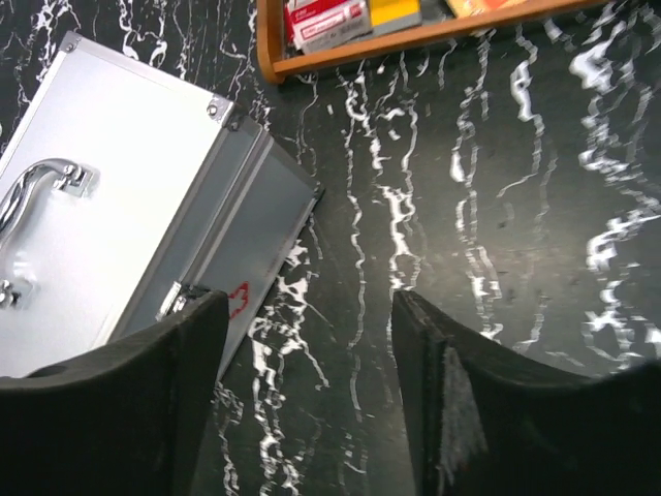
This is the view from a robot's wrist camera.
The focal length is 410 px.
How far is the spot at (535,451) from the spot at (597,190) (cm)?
31.5
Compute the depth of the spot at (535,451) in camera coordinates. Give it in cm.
5.6
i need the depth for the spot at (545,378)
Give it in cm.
6.6
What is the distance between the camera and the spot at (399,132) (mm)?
362
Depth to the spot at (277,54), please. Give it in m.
0.387
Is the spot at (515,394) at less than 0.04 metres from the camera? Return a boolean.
False
